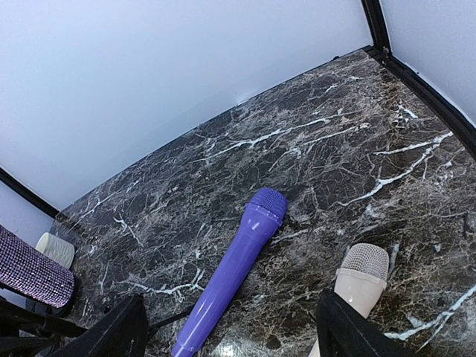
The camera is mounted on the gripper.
Going from the bottom of the image toward the top, which do you get to later: the beige microphone @ column 361, row 282 or the purple microphone @ column 263, row 215?
The purple microphone
If the two objects were slid sideways until they lined up along the camera's line of sight, which would be blocked from view, the purple microphone @ column 263, row 215 or the beige microphone @ column 361, row 282?
The purple microphone
After applying np.flipud to the image, which would appear higher, the beige microphone @ column 361, row 282 or the purple microphone @ column 263, row 215?
The beige microphone
Assuming the beige microphone @ column 361, row 282 and the purple microphone @ column 263, row 215 were identical in real size, which would cover fewer pixels, the purple microphone @ column 263, row 215 or the beige microphone @ column 361, row 282?
The purple microphone
Which direction, right or left, should a viewer glance to move from the purple microphone @ column 263, row 215 over to the beige microphone @ column 361, row 282 in this picture?
Right
